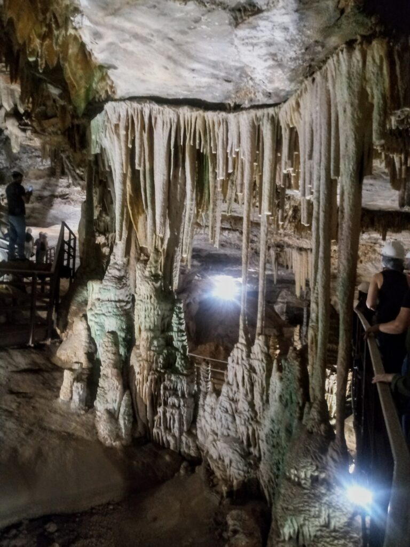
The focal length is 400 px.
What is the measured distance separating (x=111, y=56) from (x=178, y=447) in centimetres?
502

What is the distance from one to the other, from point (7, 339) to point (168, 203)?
3231mm

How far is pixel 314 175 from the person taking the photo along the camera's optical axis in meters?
3.75

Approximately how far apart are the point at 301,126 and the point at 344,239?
149cm

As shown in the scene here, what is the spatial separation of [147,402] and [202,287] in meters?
8.71

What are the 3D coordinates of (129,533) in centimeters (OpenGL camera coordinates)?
(-85, -293, -451)

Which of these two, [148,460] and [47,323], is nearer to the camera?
[148,460]

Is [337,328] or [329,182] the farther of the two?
[337,328]

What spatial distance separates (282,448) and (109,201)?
5.14 meters

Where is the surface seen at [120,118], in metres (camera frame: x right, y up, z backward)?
(-1.11, 2.04, -5.27)

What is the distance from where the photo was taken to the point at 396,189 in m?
4.93

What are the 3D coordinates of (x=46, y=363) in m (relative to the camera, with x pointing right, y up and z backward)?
(-2.61, -1.48, -6.59)

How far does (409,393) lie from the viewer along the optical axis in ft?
6.77

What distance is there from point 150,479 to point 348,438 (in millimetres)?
6581

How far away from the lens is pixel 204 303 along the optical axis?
49.2ft

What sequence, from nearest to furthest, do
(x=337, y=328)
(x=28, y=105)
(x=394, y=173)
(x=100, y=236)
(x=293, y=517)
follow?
(x=293, y=517)
(x=394, y=173)
(x=28, y=105)
(x=100, y=236)
(x=337, y=328)

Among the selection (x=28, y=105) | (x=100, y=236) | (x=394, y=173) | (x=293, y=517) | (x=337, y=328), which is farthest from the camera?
(x=337, y=328)

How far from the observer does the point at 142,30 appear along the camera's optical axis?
366 cm

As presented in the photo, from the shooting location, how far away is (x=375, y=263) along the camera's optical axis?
1073cm

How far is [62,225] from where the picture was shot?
23.6 feet

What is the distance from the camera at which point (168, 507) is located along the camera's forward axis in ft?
15.9

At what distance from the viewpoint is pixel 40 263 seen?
23.9ft
